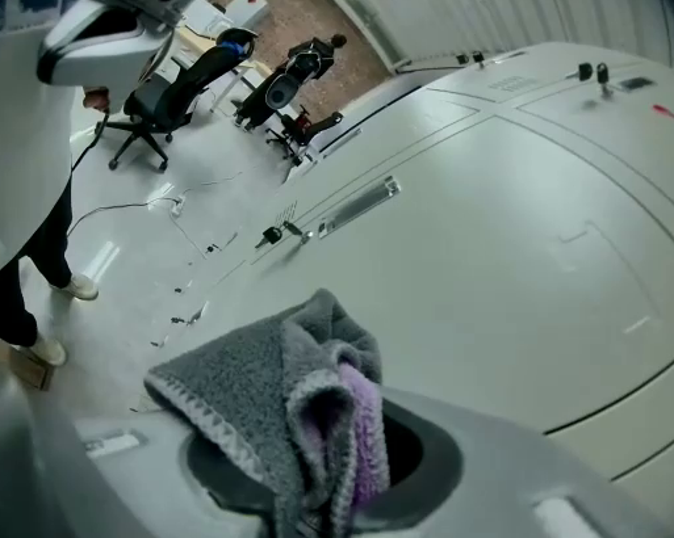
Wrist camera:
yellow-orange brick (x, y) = Not visible
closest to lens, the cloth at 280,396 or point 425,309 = The cloth at 280,396
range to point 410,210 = 0.167 metres
